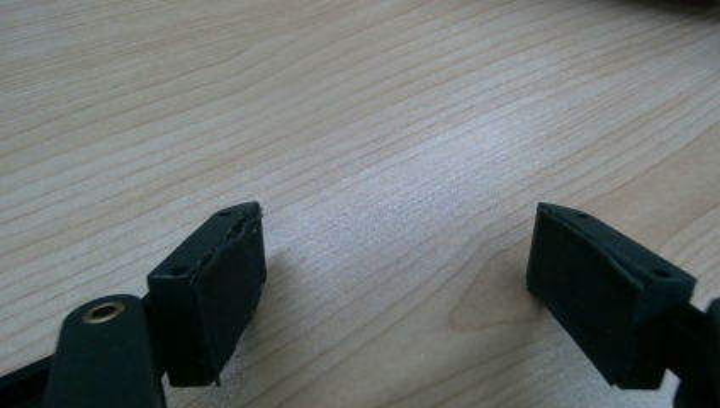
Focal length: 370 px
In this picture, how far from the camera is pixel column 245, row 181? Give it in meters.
Approx. 0.121 meters
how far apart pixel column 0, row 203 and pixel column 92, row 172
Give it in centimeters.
Approx. 2.8 centimeters
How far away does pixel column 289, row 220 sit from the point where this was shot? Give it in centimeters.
Approx. 11.4 centimeters
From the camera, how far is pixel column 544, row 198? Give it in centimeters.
Approx. 11.7 centimeters
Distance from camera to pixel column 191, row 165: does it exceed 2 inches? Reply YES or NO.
YES
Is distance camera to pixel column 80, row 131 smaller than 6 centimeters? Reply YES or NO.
NO
